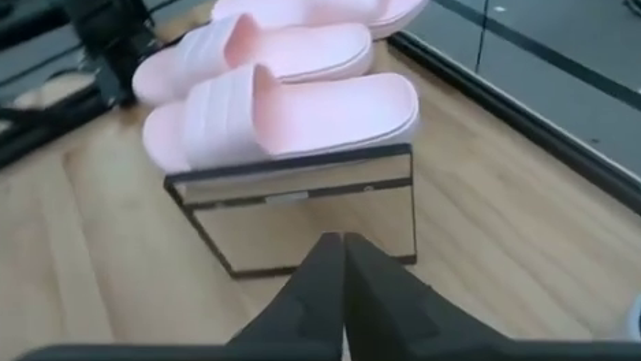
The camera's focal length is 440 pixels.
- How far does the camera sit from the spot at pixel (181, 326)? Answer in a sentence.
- Relative to the camera, the spot at pixel (181, 326) sits at a depth of 48.2 cm.
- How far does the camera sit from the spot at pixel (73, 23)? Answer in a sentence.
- Relative to the camera, the spot at pixel (73, 23) sits at a depth of 63.2 cm.
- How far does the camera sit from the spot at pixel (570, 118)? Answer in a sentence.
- Relative to the camera, the spot at pixel (570, 118) sits at a depth of 165.0 cm.
